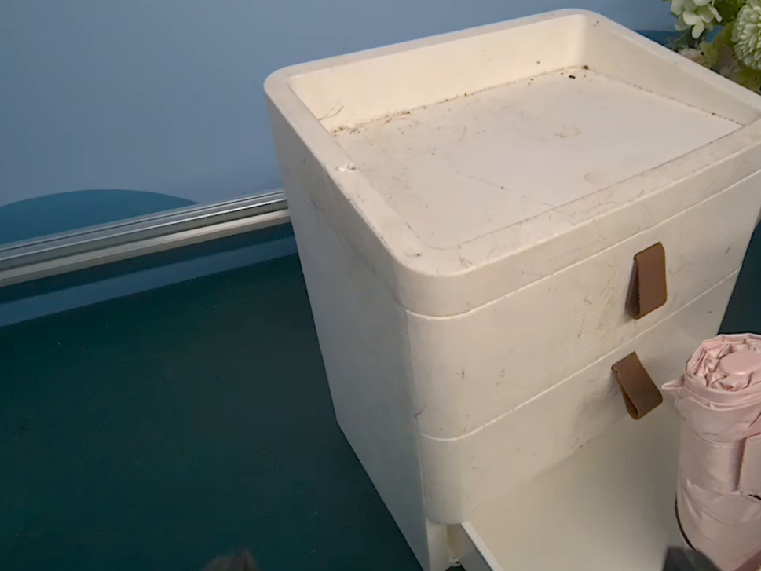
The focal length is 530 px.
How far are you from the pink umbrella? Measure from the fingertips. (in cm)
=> 21.2
